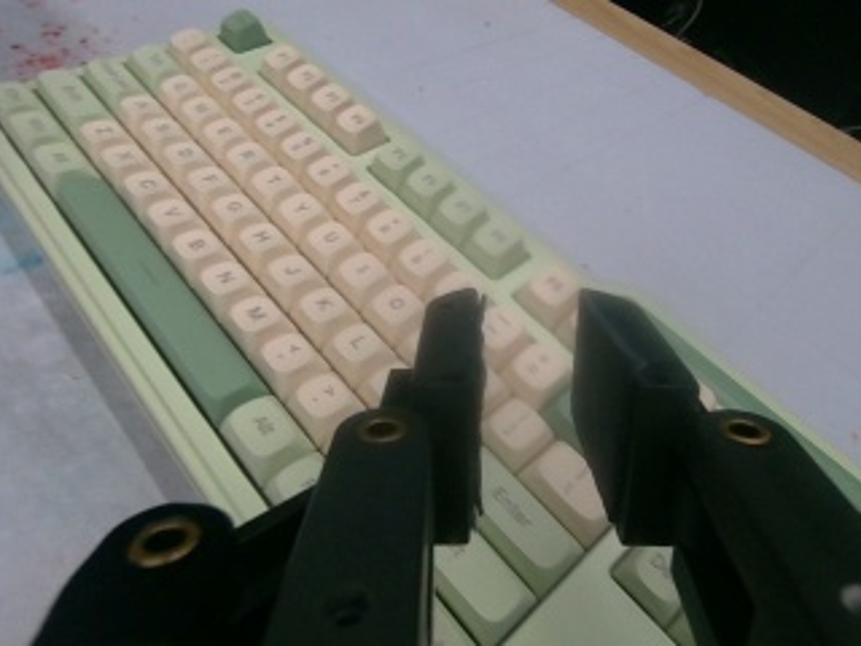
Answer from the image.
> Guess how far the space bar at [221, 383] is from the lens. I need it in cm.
16.9 cm
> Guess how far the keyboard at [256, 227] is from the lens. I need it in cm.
20.7 cm
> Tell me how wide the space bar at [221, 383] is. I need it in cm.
1.7 cm
